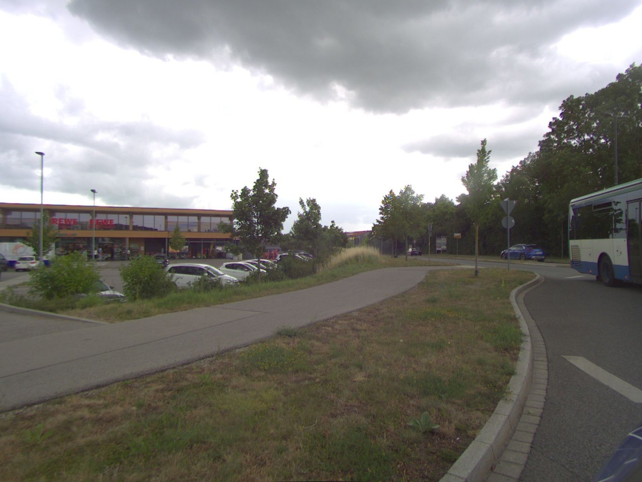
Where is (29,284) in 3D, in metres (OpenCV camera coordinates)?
(-8.55, 1.22, 11.69)

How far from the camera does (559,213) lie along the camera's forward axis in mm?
40216

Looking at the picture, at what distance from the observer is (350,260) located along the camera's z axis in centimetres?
2560

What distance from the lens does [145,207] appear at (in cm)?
6442

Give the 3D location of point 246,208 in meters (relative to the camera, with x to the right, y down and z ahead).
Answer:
(-3.48, -1.44, 18.55)

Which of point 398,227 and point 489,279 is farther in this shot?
point 398,227

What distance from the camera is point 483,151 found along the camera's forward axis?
1588 cm

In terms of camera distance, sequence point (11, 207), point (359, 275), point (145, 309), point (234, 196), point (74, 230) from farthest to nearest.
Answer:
1. point (11, 207)
2. point (74, 230)
3. point (234, 196)
4. point (359, 275)
5. point (145, 309)

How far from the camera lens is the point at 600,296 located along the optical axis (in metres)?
9.93

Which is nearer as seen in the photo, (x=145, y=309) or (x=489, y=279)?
(x=145, y=309)

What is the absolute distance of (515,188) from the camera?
174ft

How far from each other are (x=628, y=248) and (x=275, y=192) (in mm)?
13351

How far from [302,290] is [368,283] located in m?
2.56

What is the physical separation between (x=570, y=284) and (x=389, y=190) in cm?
2738

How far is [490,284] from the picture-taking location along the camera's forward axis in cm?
1187

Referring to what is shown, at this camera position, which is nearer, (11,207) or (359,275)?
(359,275)

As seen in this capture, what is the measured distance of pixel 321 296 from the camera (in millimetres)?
10060

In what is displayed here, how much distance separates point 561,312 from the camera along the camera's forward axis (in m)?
8.00

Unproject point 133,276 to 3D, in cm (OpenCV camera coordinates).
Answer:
(-546, 101, 1163)

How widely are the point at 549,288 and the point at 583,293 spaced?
3.64ft

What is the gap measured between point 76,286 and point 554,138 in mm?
44394

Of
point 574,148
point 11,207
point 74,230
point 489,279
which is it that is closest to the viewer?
point 489,279

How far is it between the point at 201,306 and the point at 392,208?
27064 millimetres
